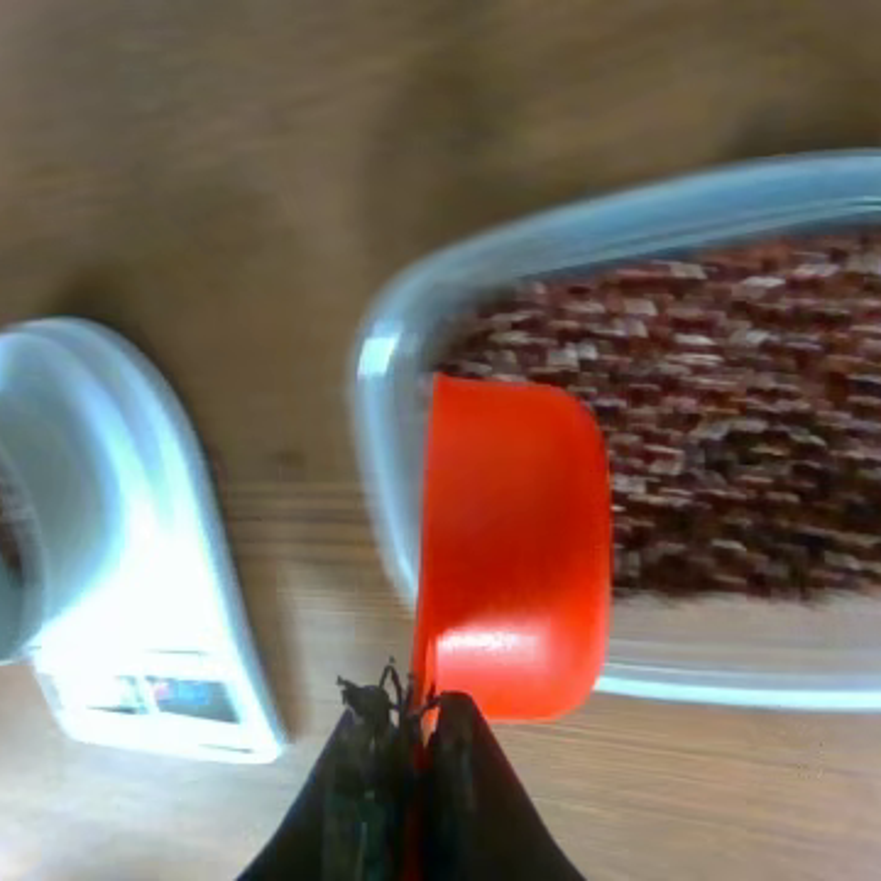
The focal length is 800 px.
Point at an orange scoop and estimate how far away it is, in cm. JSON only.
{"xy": [517, 502], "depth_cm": 10.7}
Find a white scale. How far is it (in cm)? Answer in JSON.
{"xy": [143, 657], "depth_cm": 38.7}
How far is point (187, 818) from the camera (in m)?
0.439
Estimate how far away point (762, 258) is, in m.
0.187
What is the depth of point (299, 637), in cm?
36.0
